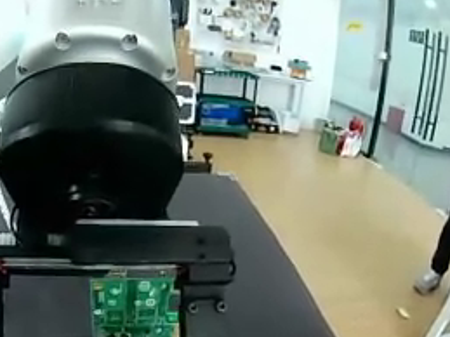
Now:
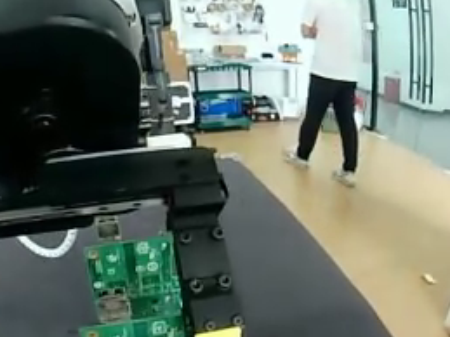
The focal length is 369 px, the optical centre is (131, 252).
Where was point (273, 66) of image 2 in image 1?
[281, 80]
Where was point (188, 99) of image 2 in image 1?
[191, 100]
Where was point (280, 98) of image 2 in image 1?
[282, 111]
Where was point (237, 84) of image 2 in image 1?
[242, 92]
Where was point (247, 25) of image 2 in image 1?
[261, 35]
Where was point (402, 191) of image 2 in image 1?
[389, 223]
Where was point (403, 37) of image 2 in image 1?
[415, 72]
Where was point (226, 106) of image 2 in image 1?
[228, 112]
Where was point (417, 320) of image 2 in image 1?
out of view
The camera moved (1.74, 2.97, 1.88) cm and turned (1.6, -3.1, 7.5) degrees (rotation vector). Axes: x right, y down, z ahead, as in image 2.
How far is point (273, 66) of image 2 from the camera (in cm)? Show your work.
Match in image 1: (281, 80)
Lens distortion: too large to triangulate
Estimated depth ≈ 377.2 cm
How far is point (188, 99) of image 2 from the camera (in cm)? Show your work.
Match in image 1: (191, 100)
Lens distortion: too large to triangulate
Estimated depth ≈ 277.6 cm
